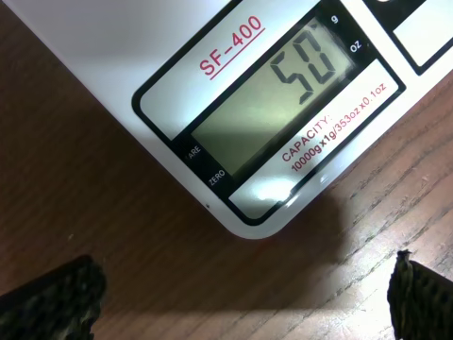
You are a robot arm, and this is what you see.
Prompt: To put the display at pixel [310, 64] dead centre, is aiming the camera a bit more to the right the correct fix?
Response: yes

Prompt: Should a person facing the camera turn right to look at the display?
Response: no

